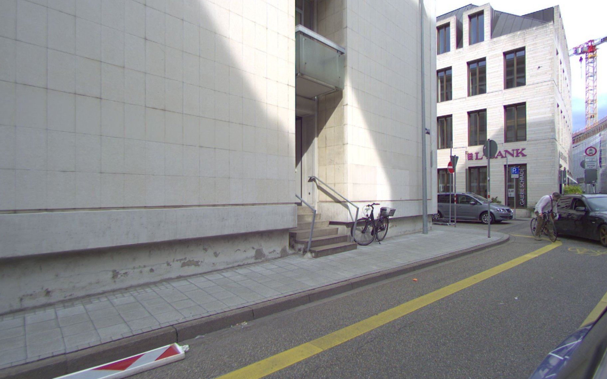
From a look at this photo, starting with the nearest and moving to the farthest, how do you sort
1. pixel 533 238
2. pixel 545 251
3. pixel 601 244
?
pixel 545 251, pixel 601 244, pixel 533 238

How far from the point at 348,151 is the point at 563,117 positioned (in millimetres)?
23337

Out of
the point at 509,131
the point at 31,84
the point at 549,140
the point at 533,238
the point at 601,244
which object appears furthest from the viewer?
the point at 509,131

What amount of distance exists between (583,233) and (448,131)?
17.2 meters

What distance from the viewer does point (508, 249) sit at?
30.0 feet

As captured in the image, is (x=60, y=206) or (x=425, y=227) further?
(x=425, y=227)

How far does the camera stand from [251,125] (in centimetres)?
650

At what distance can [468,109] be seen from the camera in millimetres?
25345

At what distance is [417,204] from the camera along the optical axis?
11.7 meters

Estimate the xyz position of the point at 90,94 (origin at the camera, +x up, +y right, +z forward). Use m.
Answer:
(1.26, -2.95, 4.49)

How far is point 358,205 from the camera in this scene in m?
9.12

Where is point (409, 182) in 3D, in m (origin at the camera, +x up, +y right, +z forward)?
(0.22, 3.60, 11.34)

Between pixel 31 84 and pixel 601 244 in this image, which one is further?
pixel 601 244

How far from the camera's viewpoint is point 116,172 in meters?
4.72

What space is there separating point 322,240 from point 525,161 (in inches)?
834

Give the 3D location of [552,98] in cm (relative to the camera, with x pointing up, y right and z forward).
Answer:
(563, 1604, 2182)

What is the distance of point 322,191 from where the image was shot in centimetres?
943

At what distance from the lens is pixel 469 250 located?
882cm

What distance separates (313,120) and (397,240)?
4148 mm

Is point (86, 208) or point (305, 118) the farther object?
point (305, 118)

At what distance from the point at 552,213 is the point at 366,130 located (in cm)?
709

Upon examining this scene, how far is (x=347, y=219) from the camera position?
8.80m

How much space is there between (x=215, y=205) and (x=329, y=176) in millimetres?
4133
